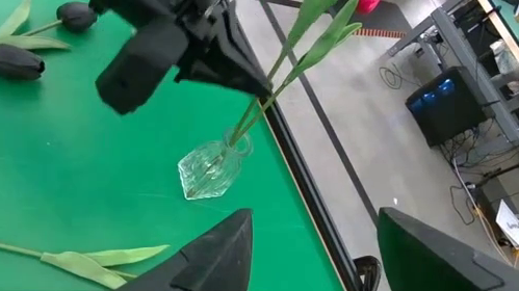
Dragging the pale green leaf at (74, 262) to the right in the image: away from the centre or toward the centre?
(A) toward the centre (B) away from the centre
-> A
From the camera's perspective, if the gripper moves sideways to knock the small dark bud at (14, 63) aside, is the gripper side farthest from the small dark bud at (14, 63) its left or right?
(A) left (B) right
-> B
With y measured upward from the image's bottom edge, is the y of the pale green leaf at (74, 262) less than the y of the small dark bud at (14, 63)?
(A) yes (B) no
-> A
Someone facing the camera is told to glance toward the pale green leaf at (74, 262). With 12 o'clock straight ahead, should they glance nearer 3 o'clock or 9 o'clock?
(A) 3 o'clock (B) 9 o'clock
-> A
